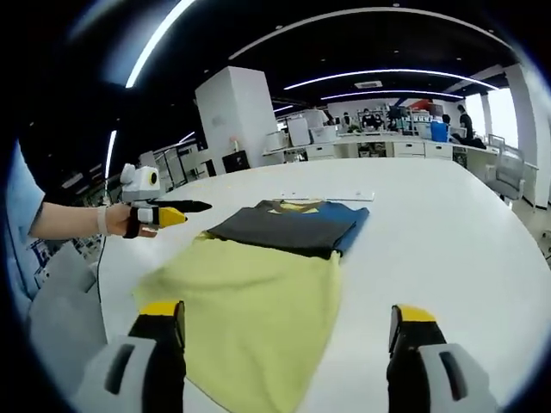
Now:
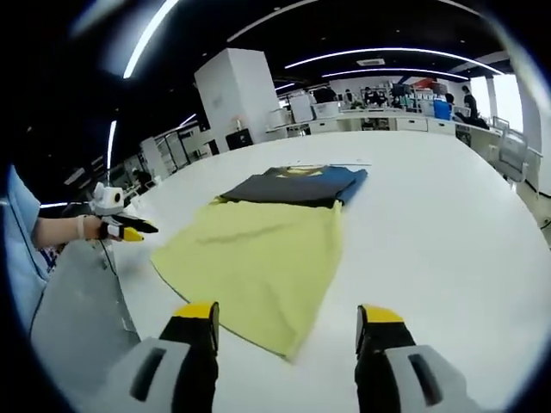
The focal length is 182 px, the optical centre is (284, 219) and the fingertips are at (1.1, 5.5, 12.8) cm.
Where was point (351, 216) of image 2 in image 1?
[350, 265]
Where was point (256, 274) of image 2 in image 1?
[239, 339]
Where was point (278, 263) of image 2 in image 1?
[265, 328]
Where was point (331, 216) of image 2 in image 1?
[328, 269]
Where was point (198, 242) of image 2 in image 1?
[180, 286]
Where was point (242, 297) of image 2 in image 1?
[224, 363]
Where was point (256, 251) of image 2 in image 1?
[240, 309]
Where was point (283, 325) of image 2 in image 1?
[269, 404]
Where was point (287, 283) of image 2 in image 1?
[274, 354]
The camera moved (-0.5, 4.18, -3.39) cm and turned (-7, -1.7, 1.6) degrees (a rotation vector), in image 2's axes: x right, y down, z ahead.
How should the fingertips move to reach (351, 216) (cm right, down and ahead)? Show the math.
Match in image 1: (350, 265)
Lens distortion: too large to triangulate
Depth ≈ 26.3 cm
Right of the camera ≈ 10.2 cm
Down from the camera ≈ -0.5 cm
Offset = (right, down, depth) − fingertips = (10.2, -0.5, 26.3) − (1.1, 5.5, 12.8) = (9.1, -6.0, 13.5) cm
Between the fingers? no
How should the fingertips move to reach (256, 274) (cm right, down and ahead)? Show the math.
Match in image 1: (239, 339)
Lens distortion: too large to triangulate
Depth ≈ 21.1 cm
Right of the camera ≈ -3.4 cm
Down from the camera ≈ 6.7 cm
Offset = (right, down, depth) − fingertips = (-3.4, 6.7, 21.1) − (1.1, 5.5, 12.8) = (-4.5, 1.2, 8.3) cm
Between the fingers? no
